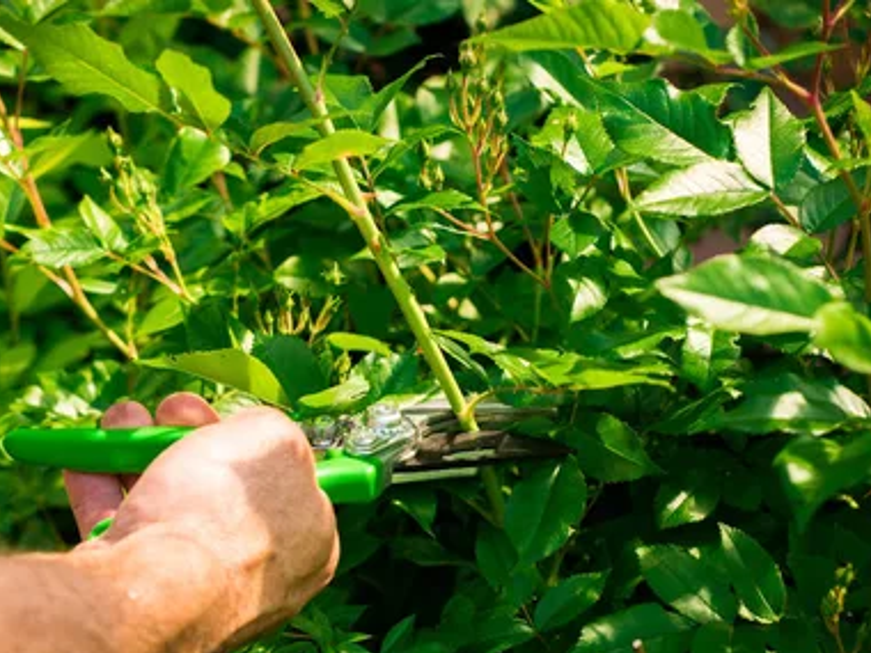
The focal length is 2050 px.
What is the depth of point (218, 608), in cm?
70.9
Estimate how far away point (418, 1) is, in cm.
100.5
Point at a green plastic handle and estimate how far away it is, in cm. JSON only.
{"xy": [157, 441], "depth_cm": 78.4}
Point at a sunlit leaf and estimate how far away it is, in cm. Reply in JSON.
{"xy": [750, 294], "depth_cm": 63.2}
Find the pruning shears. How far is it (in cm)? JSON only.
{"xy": [331, 441], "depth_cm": 79.8}
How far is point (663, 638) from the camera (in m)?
0.760
